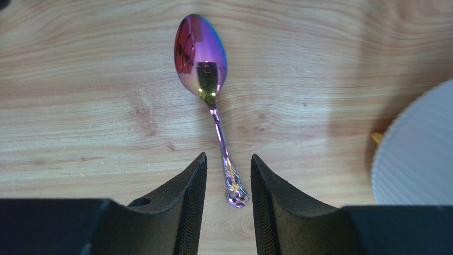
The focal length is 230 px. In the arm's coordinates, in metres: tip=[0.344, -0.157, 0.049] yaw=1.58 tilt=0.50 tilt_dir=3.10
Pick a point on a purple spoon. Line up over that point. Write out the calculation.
Purple spoon: at (205, 80)
Going straight down, the gripper lands at: (227, 134)
Gap right in the image ~ -0.016 m
Gap up in the image ~ 0.047 m
Image right, in the arm's axes = (cos(yaw), sin(yaw)) = (cos(1.58), sin(1.58)) = (-0.009, 1.000)
Image up, in the arm's axes = (-sin(yaw), cos(yaw)) = (-1.000, -0.009)
Move = gap right * image right + gap up * image up = -0.016 * (-0.009, 1.000) + 0.047 * (-1.000, -0.009) = (-0.047, -0.016) m
Goal = tip + move = (0.344, -0.157) + (-0.047, -0.016) = (0.297, -0.173) m
Length of the move = sqrt((-0.047)**2 + (-0.016)**2) = 0.050 m
Lined up to begin with (within 0.02 m)? 0.050 >= 0.02, so no
